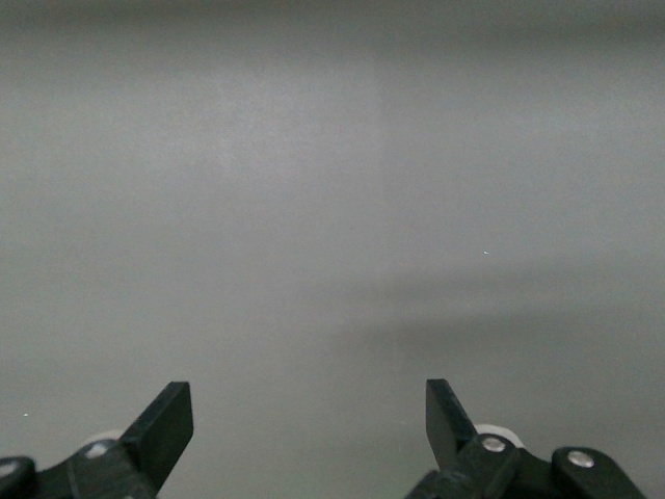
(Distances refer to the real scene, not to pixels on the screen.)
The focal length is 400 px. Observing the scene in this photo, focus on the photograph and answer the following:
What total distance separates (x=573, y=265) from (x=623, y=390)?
0.213 m

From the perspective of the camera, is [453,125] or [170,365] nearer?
[453,125]

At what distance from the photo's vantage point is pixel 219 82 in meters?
0.531

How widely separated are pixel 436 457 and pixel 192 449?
58.8 centimetres

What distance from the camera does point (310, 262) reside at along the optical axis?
568 millimetres

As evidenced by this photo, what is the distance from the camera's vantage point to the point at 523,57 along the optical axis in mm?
526

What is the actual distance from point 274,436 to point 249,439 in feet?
0.127

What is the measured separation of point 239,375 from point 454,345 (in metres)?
0.320

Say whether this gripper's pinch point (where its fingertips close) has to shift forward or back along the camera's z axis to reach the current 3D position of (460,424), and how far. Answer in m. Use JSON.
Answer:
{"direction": "back", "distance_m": 0.048}

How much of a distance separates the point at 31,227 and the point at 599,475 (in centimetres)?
68.2

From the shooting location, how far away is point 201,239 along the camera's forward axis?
1.848 ft

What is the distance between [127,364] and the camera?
0.592m

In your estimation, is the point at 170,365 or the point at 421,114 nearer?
the point at 421,114

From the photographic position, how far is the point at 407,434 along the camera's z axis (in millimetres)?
609

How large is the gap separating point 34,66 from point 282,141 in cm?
33.9

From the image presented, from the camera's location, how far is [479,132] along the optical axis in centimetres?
54.1

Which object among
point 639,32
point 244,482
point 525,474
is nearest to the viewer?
point 525,474

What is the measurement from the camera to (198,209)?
1.826 ft

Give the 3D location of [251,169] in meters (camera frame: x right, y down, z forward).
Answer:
(-0.114, -0.114, 0.548)

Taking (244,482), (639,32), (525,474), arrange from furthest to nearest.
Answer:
(244,482)
(639,32)
(525,474)

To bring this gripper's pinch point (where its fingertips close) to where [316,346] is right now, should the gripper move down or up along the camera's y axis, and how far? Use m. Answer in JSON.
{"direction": "down", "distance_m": 0.073}

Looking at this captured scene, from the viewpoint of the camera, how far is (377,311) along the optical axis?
1.901 feet

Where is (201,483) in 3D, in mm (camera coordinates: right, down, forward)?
(-210, 359, 624)

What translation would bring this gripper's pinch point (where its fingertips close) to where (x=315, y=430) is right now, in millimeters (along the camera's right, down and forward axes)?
(-21, 206, 444)

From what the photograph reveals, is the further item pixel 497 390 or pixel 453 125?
pixel 497 390

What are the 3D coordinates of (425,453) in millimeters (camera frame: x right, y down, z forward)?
(138, 307, 615)

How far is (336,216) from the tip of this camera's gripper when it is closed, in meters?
0.410
